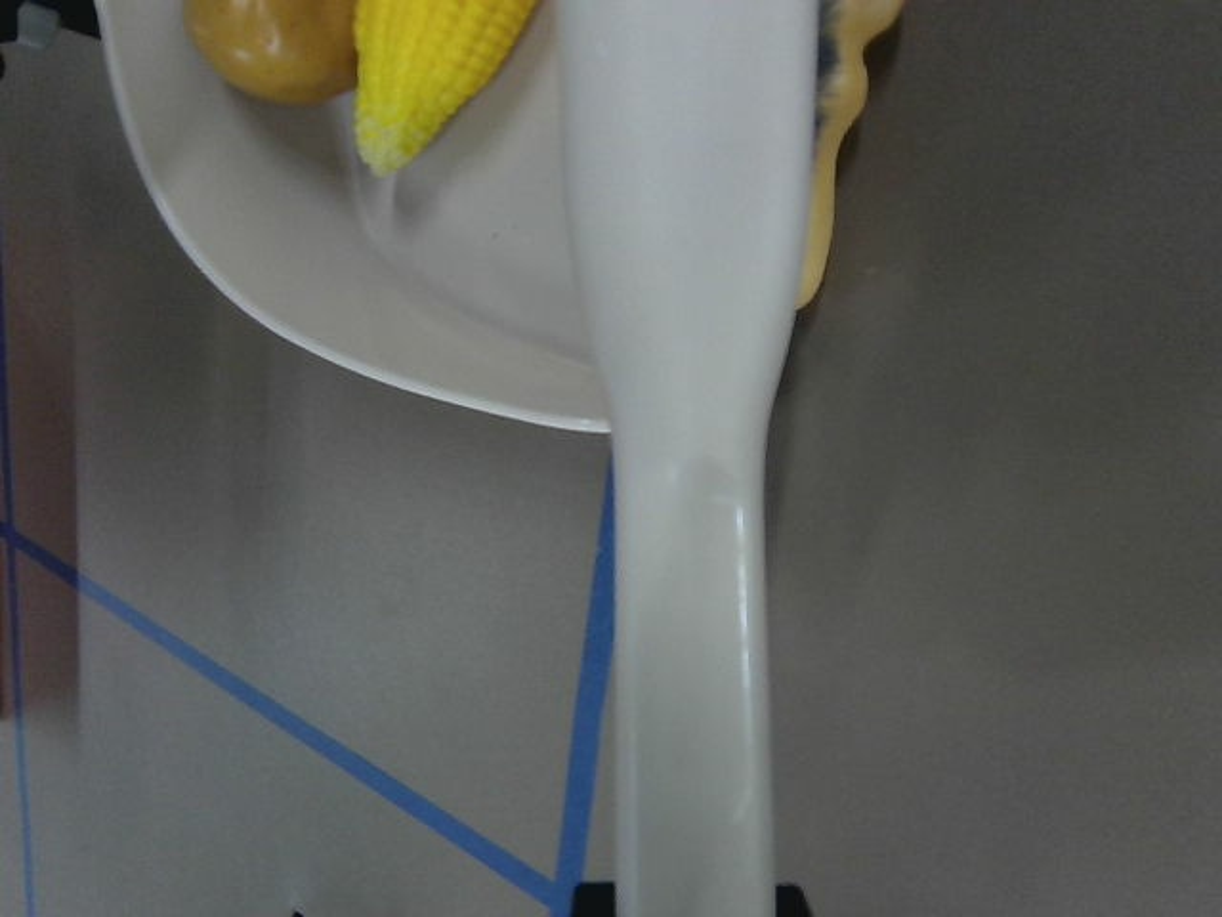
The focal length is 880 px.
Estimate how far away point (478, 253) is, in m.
0.252
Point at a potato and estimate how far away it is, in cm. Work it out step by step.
Position in the image: (287, 52)
Edge pixels: (203, 52), (354, 52)
Apparent size = 354 - 203 = 151 px
True size ~ 3.9 cm
Depth = focal length * true size / apparent size = 880 * 3.9 / 151 = 22.7 cm
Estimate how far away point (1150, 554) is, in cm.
17.0
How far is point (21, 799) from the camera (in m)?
0.539
